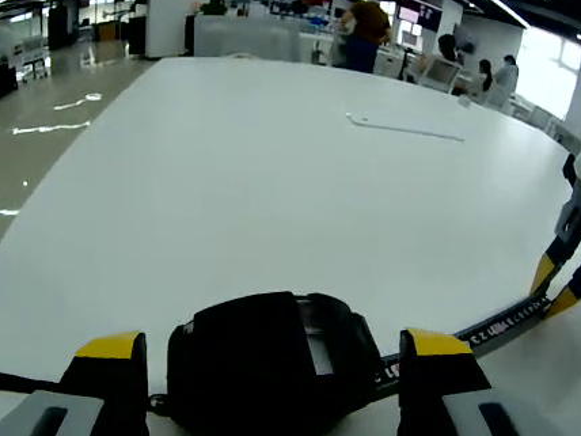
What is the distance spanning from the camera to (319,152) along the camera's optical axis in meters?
0.379

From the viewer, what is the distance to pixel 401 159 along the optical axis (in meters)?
0.407

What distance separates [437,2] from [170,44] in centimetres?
600.4

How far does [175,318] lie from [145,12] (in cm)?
604.0

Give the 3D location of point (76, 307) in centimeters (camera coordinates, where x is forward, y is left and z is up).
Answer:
(15.2, 14.6, -6.5)

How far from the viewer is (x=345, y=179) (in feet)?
1.087

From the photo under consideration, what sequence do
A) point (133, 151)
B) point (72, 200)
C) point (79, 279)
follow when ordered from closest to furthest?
point (79, 279) < point (72, 200) < point (133, 151)

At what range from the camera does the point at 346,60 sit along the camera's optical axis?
2762 millimetres

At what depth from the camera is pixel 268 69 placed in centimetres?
78.0

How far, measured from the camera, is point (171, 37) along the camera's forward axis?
4.320 m

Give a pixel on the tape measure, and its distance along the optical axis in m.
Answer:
(272, 395), 0.076 m

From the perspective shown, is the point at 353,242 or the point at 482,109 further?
the point at 482,109

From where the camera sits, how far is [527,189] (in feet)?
1.399

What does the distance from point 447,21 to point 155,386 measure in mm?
7452

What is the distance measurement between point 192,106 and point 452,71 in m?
3.151

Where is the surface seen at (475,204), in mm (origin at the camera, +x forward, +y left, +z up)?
(340, -256, 14)

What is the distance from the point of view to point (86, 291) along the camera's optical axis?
6.46 inches

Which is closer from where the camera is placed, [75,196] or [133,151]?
[75,196]
